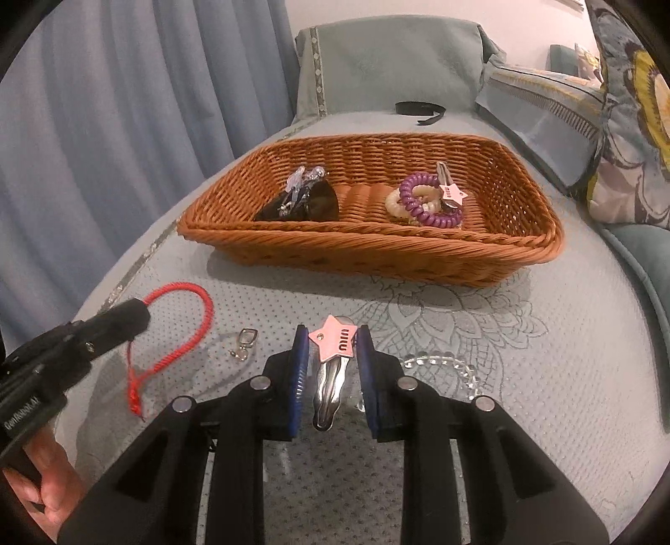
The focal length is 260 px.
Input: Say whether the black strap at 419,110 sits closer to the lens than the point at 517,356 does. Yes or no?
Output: No
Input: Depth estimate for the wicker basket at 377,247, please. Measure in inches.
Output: Approximately 5.1 inches
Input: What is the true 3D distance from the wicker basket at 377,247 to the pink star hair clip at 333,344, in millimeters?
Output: Approximately 53 millimeters
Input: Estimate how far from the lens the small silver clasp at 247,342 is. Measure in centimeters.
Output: Approximately 17.0 centimeters
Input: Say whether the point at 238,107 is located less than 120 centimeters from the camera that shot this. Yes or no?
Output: Yes
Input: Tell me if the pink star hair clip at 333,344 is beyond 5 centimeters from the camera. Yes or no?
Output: Yes
